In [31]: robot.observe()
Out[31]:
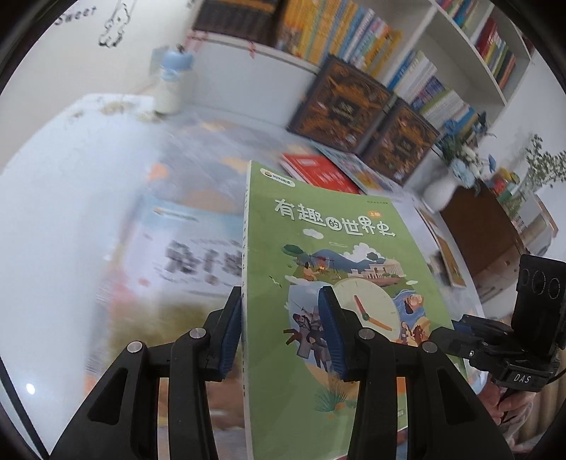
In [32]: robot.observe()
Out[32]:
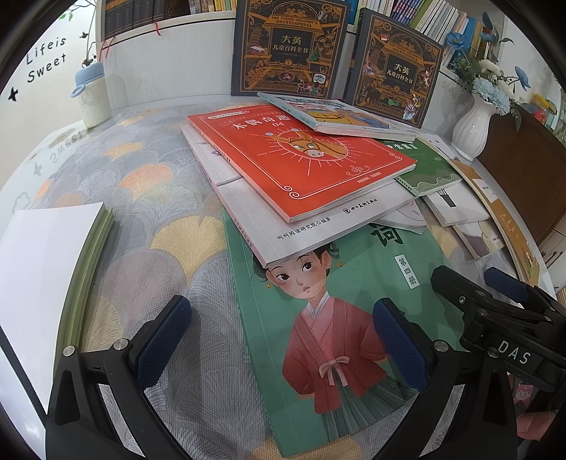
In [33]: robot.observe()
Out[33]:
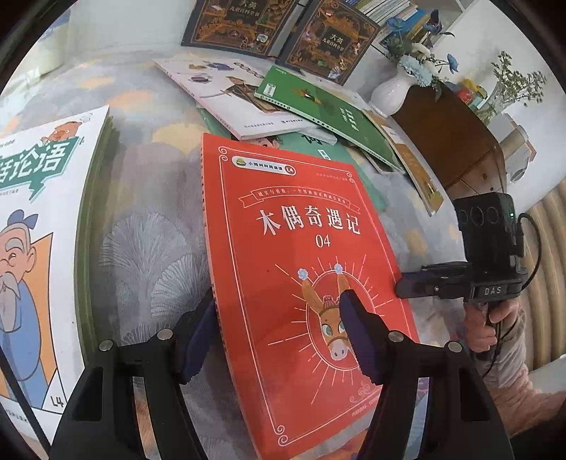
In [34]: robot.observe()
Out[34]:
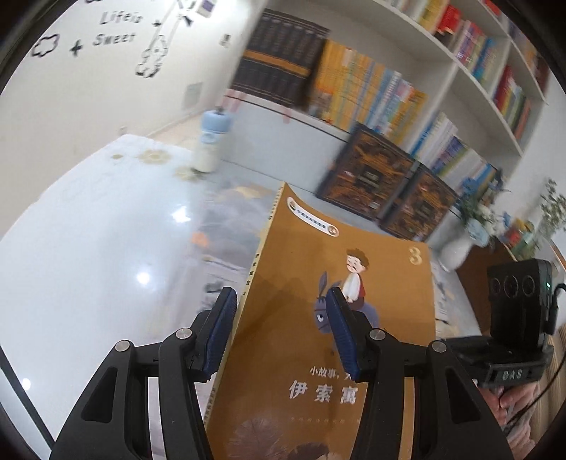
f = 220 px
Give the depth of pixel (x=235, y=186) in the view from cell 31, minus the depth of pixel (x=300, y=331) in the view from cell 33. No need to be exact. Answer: 7 in.
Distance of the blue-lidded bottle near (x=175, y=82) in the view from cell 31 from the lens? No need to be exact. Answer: 12 in.
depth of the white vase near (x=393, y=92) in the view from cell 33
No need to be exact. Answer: 18 in.
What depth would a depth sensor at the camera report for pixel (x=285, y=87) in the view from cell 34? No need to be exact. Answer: 17 in.
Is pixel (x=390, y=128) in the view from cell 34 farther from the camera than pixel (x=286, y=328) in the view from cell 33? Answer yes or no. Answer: Yes.
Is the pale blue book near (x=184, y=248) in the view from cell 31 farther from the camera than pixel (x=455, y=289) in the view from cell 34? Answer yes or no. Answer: No.
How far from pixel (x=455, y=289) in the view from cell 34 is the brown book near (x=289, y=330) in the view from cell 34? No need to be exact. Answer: 30 in.
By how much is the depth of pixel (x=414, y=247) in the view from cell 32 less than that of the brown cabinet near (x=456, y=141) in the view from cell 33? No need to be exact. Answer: 11 in.
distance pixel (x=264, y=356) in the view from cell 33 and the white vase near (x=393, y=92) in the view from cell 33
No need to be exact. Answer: 26 in.
